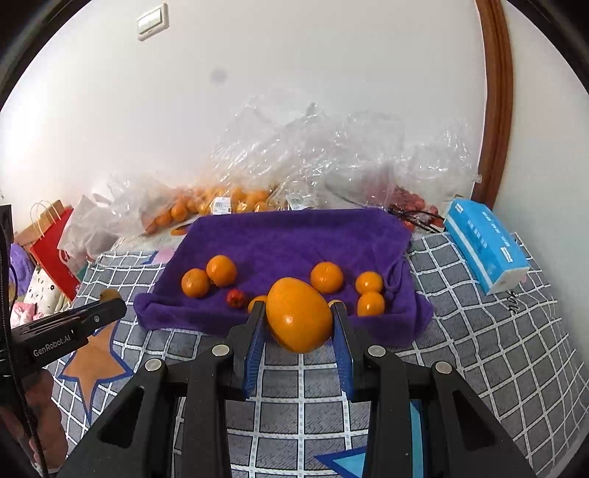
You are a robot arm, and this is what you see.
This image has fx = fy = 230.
How wide do my fingers need to spread to hold the large orange at (x=297, y=312)? Answer in metres.

0.030 metres

Which would the camera see as farther away: the large orange at (x=297, y=312) or the purple towel at (x=268, y=246)?

the purple towel

Between the purple towel at (x=268, y=246) and the blue tissue pack at (x=493, y=256), how far is it? Answer in metres.

0.339 metres

